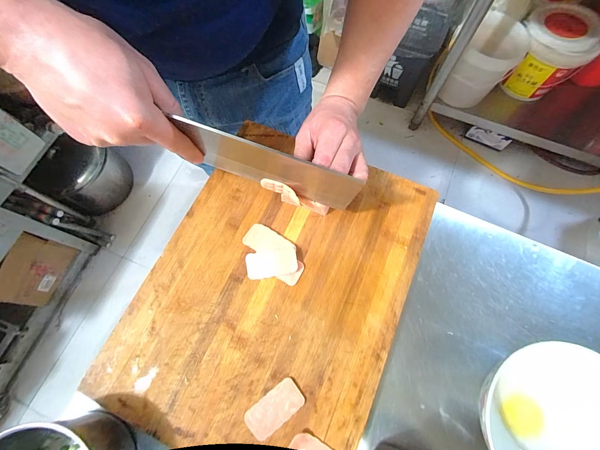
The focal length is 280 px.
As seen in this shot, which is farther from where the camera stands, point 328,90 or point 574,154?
point 574,154

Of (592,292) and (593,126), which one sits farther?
(593,126)

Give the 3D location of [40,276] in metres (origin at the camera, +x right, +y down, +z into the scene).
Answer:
(-0.958, 0.189, 1.024)

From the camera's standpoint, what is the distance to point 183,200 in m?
1.326

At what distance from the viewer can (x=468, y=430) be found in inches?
12.16

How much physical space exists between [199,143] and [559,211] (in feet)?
5.276

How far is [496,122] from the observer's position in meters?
1.348

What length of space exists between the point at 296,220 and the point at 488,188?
1303 mm

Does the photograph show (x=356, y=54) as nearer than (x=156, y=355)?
No

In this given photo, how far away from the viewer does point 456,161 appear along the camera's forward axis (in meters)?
1.376

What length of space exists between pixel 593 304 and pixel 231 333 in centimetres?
45.4

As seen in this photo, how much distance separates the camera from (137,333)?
1.053ft

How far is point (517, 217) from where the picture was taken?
4.189 ft

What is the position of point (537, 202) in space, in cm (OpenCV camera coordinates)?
(108.5, -10.5, 128.8)

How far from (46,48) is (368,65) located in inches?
12.62

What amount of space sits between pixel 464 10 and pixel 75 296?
2.001m

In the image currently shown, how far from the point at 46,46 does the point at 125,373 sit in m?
0.310

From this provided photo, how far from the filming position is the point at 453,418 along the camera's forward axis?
314 mm

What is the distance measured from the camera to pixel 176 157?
4.636 ft

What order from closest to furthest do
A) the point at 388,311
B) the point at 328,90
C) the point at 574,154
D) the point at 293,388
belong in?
the point at 293,388, the point at 388,311, the point at 328,90, the point at 574,154

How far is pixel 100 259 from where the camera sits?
3.941 ft

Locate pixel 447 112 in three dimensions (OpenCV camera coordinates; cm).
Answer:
(74.0, -56.7, 142.2)

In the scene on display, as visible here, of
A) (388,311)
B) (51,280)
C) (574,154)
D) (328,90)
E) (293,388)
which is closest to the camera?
(293,388)
